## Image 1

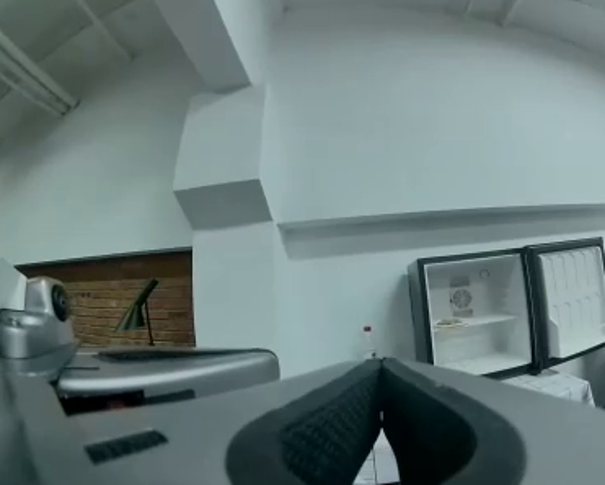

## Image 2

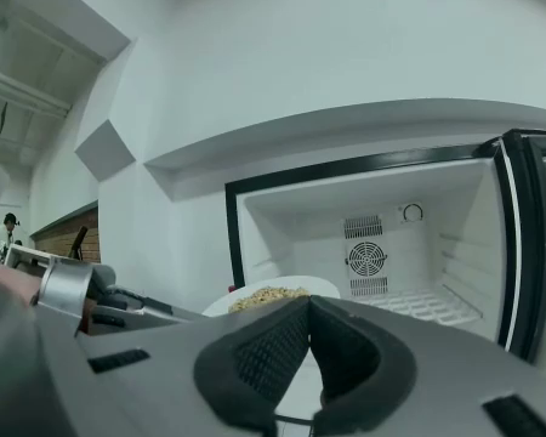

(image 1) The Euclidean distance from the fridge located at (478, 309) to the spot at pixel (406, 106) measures 105.0 centimetres.
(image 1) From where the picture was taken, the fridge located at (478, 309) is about 81.2 centimetres away.
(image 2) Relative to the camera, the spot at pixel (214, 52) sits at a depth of 57.9 centimetres.
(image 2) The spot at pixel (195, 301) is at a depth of 76.9 centimetres.
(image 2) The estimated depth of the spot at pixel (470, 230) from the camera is 18.4 centimetres.
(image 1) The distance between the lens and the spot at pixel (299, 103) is 121.0 centimetres.
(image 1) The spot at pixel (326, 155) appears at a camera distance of 111.3 centimetres.
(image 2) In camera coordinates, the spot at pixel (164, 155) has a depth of 65.0 centimetres.
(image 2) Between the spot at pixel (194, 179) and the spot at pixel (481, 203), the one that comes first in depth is the spot at pixel (481, 203).
